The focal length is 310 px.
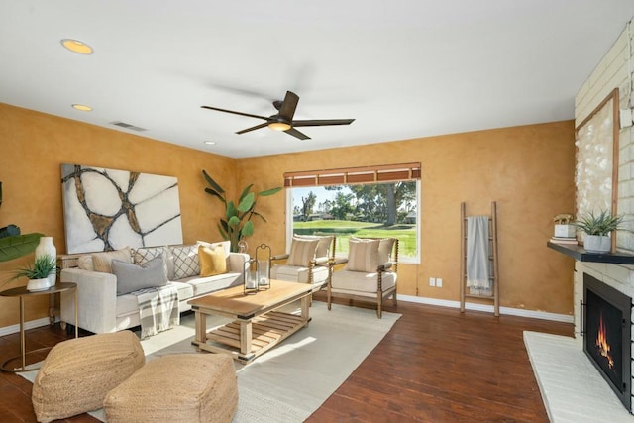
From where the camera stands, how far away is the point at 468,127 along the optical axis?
168 inches

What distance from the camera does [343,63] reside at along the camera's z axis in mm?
2516

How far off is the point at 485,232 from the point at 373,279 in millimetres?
1699

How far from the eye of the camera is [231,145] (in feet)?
17.5

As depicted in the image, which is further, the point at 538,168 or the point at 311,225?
the point at 311,225

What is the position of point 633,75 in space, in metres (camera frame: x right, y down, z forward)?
(1.99, -0.85, 1.96)

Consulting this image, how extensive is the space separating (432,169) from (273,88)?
2851 mm

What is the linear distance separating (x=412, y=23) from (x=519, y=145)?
3.07 metres

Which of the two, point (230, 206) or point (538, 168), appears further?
point (230, 206)

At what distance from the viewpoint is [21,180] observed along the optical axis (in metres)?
3.58

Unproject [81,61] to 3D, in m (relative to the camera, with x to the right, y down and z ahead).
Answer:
(-1.89, -1.20, 2.51)

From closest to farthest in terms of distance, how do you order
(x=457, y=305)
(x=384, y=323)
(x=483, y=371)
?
(x=483, y=371), (x=384, y=323), (x=457, y=305)

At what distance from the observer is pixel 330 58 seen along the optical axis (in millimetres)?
2434

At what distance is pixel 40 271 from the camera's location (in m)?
2.88

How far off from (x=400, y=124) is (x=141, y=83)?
3006 millimetres

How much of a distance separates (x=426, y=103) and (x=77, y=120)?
4334mm

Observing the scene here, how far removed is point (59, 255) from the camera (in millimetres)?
3811

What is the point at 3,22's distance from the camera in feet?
6.56

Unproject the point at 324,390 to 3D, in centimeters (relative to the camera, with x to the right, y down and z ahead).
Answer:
(6, 136, 237)

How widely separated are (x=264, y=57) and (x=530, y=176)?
3.74m

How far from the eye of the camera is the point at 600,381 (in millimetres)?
2287

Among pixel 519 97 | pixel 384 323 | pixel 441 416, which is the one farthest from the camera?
pixel 384 323

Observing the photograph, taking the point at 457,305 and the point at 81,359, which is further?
the point at 457,305
